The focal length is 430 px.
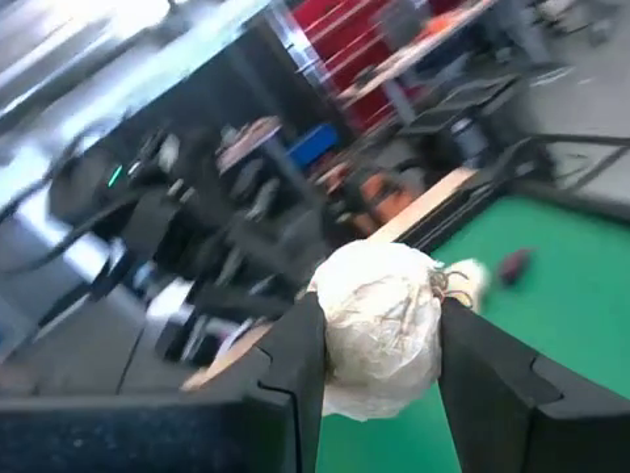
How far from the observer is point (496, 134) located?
80.47 inches

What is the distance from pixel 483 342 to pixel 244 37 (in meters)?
4.270

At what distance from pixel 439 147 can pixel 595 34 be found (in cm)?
202.6

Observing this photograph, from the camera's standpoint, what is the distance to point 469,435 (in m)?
0.079

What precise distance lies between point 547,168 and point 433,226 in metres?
0.183

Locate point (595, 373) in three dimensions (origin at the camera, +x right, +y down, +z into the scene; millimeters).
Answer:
(223, 109, 320)

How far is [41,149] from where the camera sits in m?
4.089

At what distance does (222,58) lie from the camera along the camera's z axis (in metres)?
3.924

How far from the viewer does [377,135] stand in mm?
3705

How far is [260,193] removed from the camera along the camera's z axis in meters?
0.384

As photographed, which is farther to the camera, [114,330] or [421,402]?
[114,330]

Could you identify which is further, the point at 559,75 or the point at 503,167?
the point at 559,75

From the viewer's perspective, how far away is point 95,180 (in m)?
0.357

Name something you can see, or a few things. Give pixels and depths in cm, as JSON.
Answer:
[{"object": "whitish garlic bulb", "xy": [379, 330], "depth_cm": 9.5}]

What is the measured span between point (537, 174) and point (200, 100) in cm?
386.2

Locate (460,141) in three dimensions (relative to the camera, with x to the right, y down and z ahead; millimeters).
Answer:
(719, -470, 2059)

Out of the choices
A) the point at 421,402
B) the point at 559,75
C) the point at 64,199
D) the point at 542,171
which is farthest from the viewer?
the point at 559,75

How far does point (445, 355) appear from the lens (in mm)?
92
